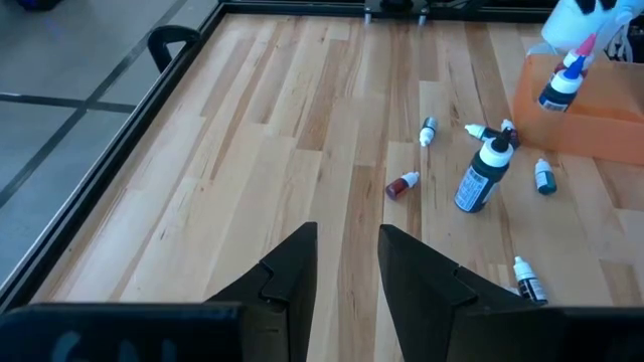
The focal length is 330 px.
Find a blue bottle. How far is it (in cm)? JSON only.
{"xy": [557, 96], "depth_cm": 37.7}
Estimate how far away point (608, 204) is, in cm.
37.4
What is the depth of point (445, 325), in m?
0.06
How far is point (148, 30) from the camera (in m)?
2.28
